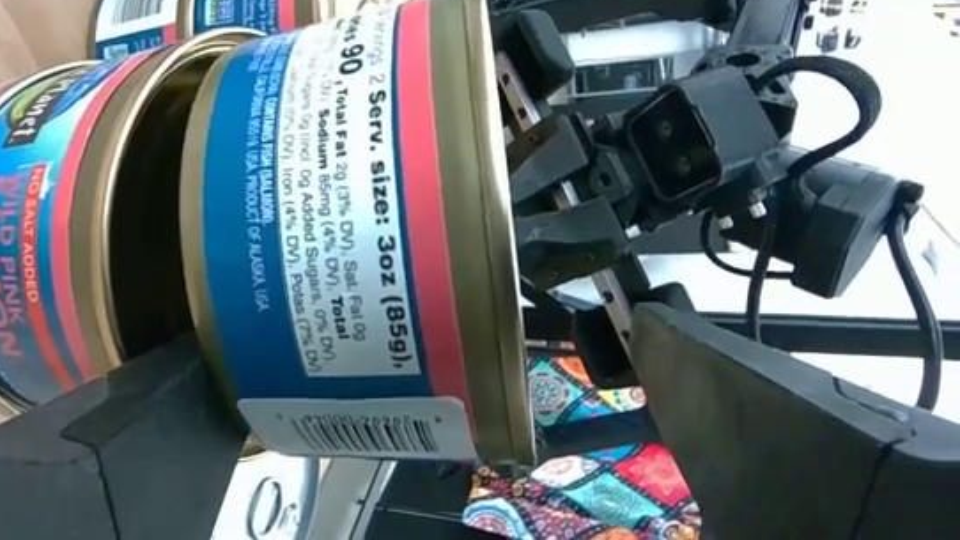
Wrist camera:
> Calculate the gripper-frame translation, excluding approach, that aligns the gripper with the blue-and-red salmon tin at x=360, y=222. Give it in centimetres. Reply in plain English.
I'd say 1.5 centimetres to the left and 3.0 centimetres up.
